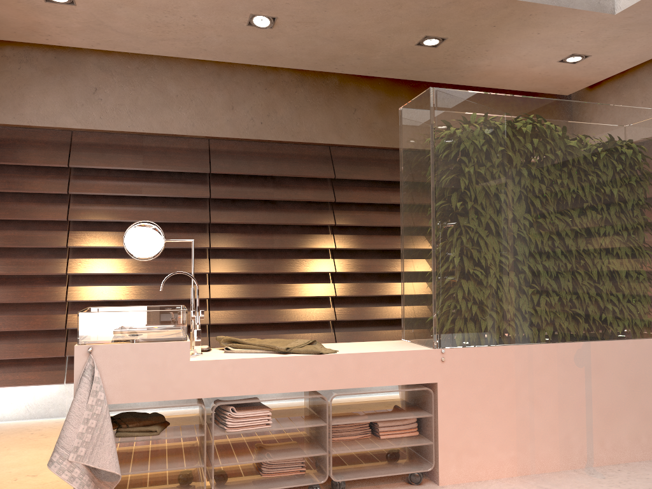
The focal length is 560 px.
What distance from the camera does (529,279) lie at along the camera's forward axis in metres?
2.70

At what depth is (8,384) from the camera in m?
3.80

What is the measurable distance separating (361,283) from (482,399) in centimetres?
207

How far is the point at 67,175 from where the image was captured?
403cm

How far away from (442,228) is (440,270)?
0.20 meters

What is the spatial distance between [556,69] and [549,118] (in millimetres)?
1831

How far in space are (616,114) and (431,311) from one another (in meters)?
1.43

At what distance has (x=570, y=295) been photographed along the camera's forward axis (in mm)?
2765

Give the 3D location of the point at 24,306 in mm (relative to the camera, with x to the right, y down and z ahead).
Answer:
(-2095, 431, 3924)

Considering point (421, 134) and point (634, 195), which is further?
point (634, 195)

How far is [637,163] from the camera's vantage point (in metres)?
2.92

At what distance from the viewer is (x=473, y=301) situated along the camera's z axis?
261cm

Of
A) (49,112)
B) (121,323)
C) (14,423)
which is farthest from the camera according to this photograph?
(49,112)

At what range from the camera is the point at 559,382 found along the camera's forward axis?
2726mm

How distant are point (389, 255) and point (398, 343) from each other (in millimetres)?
1985

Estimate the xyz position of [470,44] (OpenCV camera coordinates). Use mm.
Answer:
(988, -1362, 3852)

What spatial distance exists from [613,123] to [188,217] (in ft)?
9.33

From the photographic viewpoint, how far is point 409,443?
252cm

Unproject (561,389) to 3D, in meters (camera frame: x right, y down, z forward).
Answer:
(1.14, 0.70, 2.73)

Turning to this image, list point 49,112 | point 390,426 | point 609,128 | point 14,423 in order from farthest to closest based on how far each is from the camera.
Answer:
point 49,112
point 14,423
point 609,128
point 390,426

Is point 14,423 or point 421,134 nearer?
point 421,134

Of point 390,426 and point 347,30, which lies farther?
point 347,30

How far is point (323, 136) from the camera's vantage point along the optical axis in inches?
181
